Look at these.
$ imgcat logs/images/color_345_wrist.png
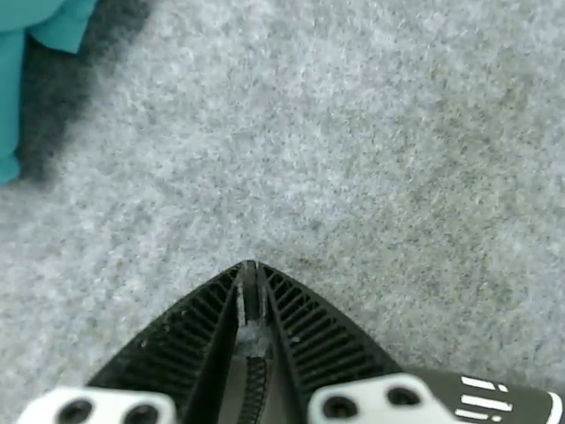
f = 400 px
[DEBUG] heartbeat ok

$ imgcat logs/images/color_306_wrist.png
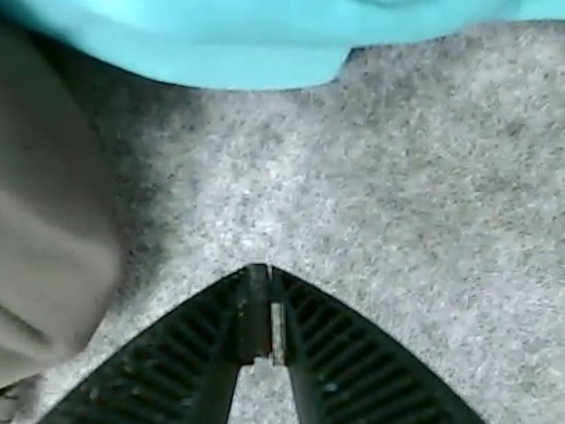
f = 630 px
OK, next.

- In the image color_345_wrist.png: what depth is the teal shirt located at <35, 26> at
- 11.2 centimeters from the camera.
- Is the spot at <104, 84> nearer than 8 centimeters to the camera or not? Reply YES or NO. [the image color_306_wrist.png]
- NO
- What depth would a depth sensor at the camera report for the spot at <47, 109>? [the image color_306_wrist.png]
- Its depth is about 10.9 centimeters.
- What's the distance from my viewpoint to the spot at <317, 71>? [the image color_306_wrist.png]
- 11.9 centimeters from the camera.
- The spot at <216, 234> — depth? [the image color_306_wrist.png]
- It's 15.5 centimeters away.
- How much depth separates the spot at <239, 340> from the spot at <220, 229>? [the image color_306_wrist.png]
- Looks like 3.8 centimeters.
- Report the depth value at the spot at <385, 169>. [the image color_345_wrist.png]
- Roughly 14.0 centimeters.
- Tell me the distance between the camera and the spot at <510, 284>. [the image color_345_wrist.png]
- Approximately 14.8 centimeters.
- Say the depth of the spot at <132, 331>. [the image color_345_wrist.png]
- The camera is 13.3 centimeters from the spot at <132, 331>.
